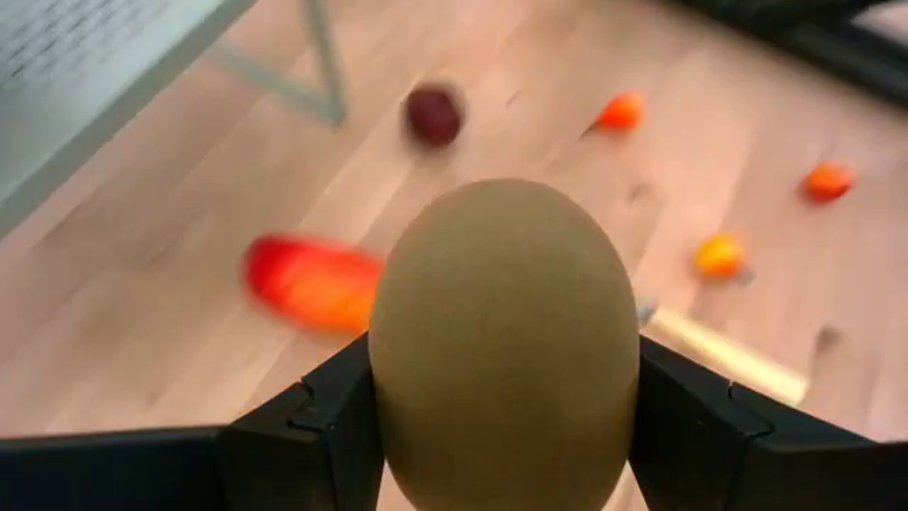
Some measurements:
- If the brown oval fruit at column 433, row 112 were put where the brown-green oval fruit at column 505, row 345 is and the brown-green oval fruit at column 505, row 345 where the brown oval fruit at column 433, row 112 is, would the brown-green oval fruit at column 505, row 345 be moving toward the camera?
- No
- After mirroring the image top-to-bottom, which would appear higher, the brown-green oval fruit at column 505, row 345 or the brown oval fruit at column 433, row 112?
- The brown-green oval fruit
